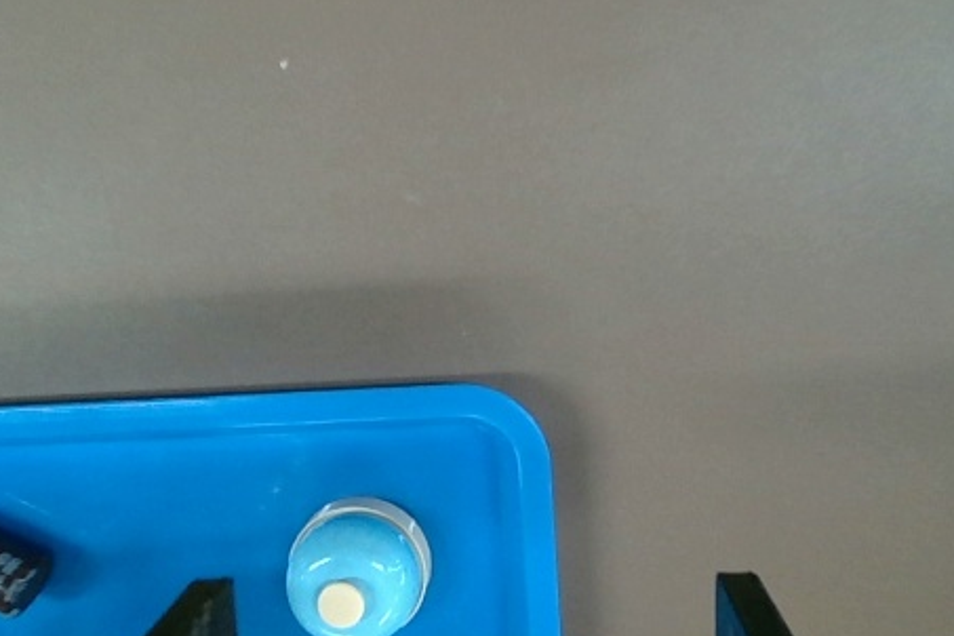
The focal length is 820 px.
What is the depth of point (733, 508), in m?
0.377
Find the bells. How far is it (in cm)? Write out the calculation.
Location: (356, 571)
Edges: (287, 572), (430, 572)
Apparent size = 430 - 287 = 143 px
Actual size ≈ 6.2 cm
Distance = focal length × actual size / apparent size = 820 × 6.2 / 143 = 35.6 cm
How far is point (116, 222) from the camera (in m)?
0.371
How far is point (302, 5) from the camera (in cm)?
36.0
